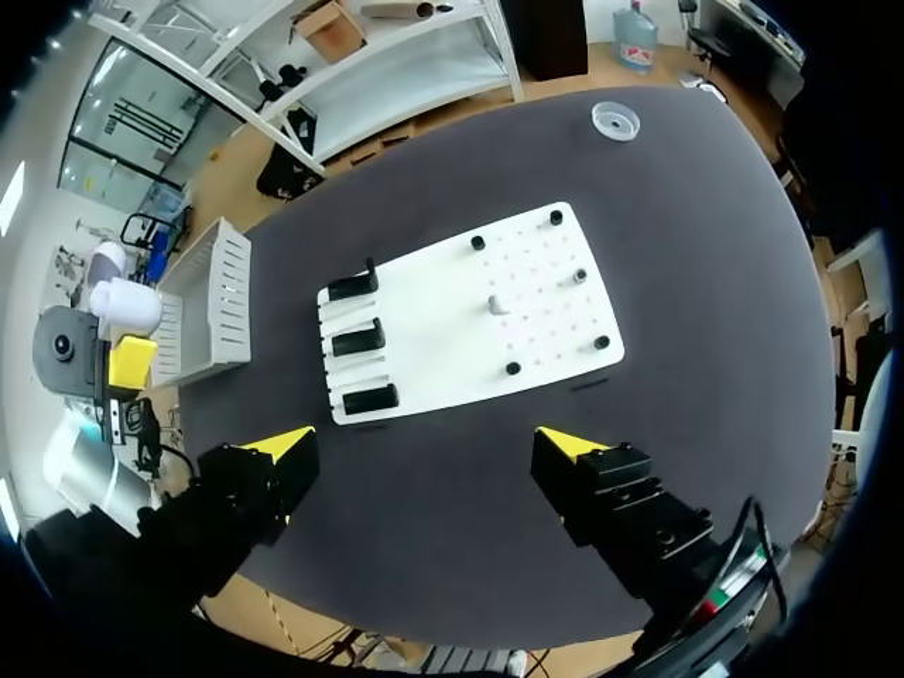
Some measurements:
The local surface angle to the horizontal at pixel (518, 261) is 1°.
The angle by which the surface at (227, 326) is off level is 82°.
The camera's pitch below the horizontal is 72°.
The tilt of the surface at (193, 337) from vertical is 89°.
